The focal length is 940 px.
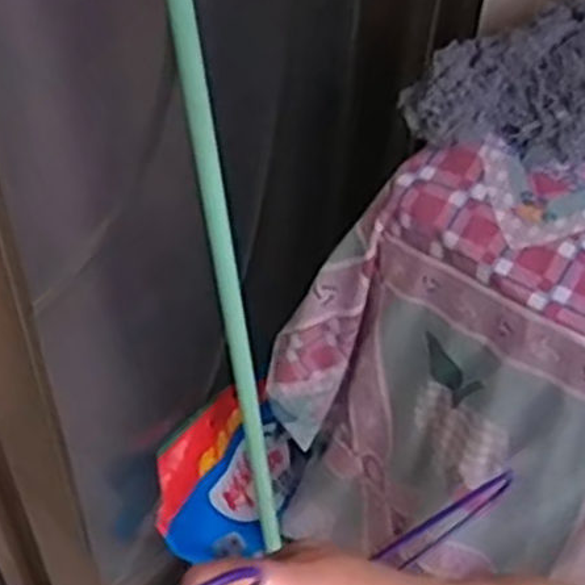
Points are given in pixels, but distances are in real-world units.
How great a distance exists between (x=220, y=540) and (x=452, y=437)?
0.583 metres

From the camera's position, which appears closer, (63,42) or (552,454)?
(552,454)

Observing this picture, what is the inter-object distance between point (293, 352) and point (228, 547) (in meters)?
0.505

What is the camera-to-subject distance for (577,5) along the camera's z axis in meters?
0.852

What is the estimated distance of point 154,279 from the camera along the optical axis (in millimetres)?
1141

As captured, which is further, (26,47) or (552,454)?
(26,47)

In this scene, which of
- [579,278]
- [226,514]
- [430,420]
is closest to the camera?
[579,278]

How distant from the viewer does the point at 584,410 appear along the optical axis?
74.9cm

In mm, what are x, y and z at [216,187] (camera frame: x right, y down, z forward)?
(-65, -88, 803)

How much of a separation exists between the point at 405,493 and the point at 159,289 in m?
0.386

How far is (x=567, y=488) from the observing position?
0.802m

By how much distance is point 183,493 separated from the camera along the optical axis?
1247mm

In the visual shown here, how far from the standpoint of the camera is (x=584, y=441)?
2.504 ft

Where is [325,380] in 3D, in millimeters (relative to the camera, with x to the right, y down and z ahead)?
(34, 94, 985)

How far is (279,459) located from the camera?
139.9 cm

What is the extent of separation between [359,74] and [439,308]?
0.399 meters

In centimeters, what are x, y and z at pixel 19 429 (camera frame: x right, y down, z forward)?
(-29.1, 14.6, 98.4)

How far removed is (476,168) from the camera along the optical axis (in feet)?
2.713

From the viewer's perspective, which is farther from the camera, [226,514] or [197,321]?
[226,514]

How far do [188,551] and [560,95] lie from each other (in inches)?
31.42

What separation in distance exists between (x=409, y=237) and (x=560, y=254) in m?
0.131

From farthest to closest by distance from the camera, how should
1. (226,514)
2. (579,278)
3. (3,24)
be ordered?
(226,514)
(3,24)
(579,278)

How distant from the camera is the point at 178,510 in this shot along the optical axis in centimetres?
123.1
